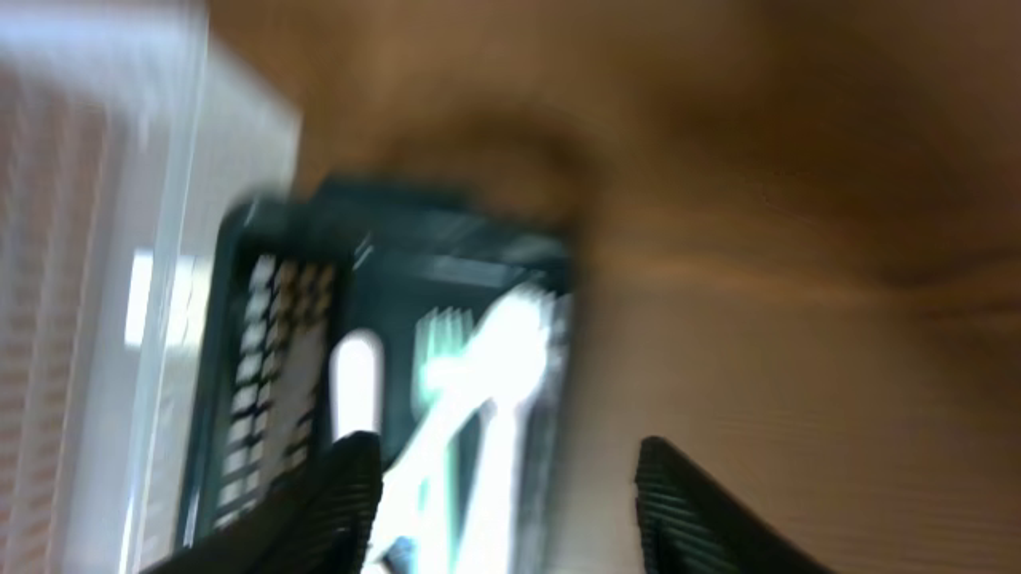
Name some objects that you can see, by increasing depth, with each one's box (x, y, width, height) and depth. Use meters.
1. white plastic spoon: [367, 284, 182, 279]; 0.232 m
2. white plastic spoon: [455, 295, 99, 279]; 0.233 m
3. green plastic fork: [412, 309, 60, 265]; 0.248 m
4. white plastic dish rack: [0, 3, 300, 571]; 0.267 m

